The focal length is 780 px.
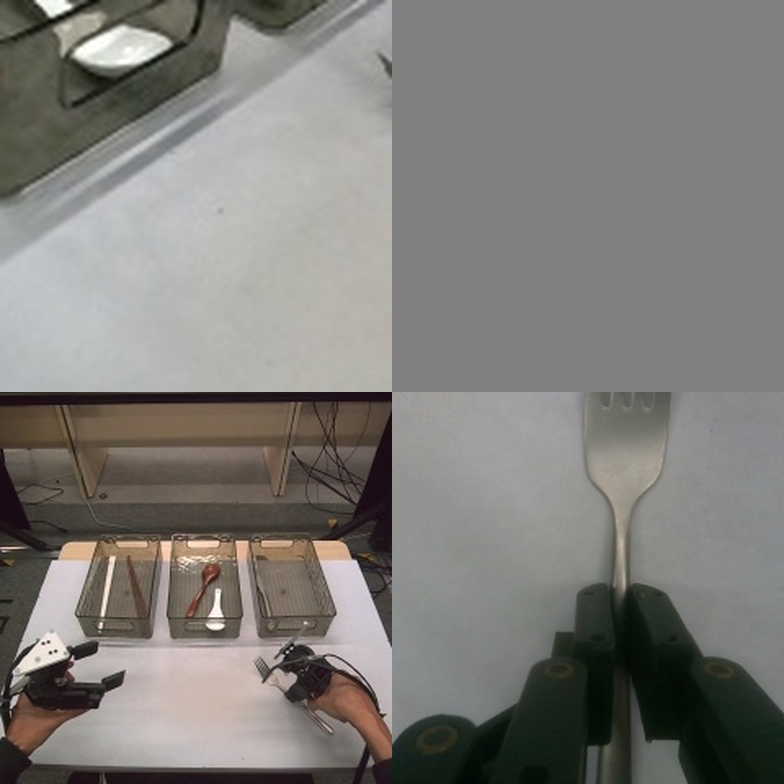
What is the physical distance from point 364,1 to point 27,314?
0.293 m

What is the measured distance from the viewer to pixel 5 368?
0.254m

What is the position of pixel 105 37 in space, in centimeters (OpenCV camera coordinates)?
(-4.3, -7.5, 36.5)

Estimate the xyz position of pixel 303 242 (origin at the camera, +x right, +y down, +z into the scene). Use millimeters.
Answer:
(42, 18, 316)

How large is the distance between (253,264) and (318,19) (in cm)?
19.1

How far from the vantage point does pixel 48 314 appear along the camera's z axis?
271 mm

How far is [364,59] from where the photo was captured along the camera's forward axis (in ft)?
1.376

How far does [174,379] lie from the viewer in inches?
10.31

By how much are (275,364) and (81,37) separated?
13.6 cm

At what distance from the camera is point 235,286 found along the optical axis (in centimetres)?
29.5

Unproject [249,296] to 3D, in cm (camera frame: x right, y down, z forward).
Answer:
(1.9, 3.7, 29.2)

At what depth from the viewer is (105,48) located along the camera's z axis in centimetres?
35.9

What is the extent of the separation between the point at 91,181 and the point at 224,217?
0.186 feet

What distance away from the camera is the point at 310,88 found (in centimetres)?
39.5

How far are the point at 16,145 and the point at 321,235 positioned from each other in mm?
127

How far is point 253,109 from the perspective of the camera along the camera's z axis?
0.375 meters

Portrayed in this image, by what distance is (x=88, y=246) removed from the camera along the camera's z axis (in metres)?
0.297

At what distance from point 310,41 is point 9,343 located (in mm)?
246
